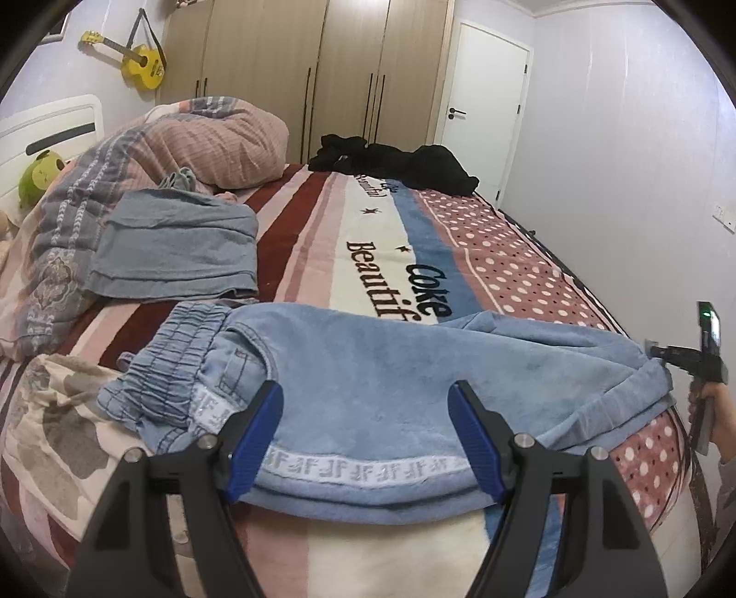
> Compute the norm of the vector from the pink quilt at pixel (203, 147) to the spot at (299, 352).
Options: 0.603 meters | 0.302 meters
0.603 meters
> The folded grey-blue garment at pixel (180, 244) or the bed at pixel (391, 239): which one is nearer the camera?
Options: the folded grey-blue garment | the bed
the folded grey-blue garment
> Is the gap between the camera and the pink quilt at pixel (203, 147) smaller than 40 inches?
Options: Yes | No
Yes
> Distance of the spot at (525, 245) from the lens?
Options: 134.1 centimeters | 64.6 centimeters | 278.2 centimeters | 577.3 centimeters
64.6 centimeters
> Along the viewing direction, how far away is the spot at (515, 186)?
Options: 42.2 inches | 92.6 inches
92.6 inches
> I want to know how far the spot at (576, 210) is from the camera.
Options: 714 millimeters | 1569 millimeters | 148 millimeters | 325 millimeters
1569 millimeters
